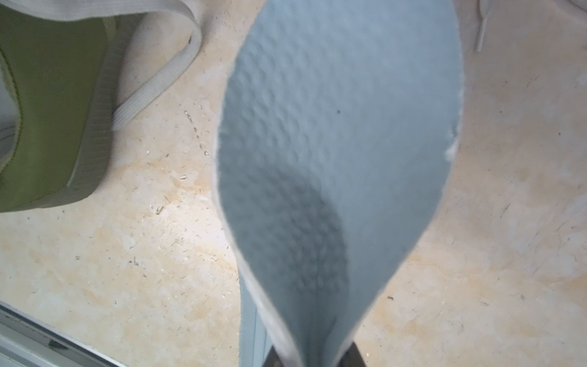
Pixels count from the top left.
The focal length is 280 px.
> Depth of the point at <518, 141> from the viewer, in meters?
0.185 meters
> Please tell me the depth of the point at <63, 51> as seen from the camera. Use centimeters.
16.6 centimeters
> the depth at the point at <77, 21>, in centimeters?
16.3 centimeters
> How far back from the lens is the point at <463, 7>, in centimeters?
17.8 centimeters
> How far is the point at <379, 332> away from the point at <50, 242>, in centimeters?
29.2 centimeters
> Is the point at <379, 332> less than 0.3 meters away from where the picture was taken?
yep
